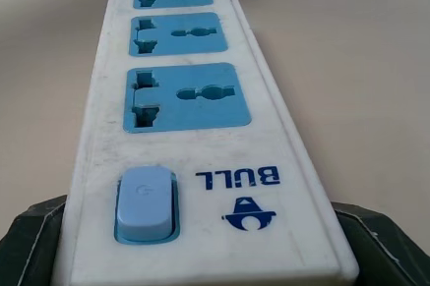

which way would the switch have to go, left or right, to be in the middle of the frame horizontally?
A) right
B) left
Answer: A
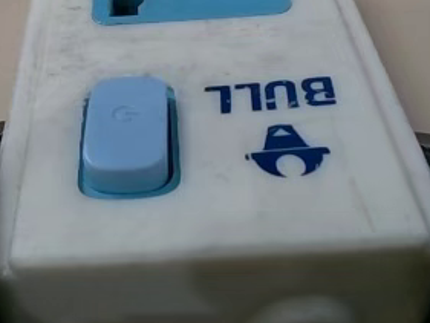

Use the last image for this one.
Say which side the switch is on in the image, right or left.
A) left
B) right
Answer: A
